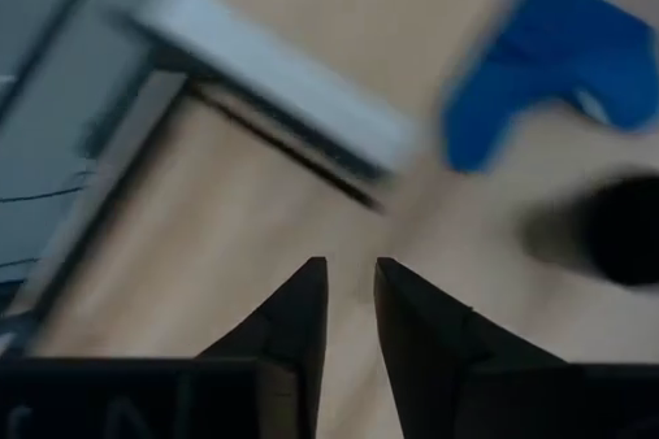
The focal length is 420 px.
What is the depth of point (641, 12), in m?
0.39
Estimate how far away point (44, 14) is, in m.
1.31
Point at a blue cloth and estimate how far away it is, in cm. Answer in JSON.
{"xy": [572, 50], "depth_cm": 38.1}
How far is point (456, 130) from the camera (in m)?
0.39
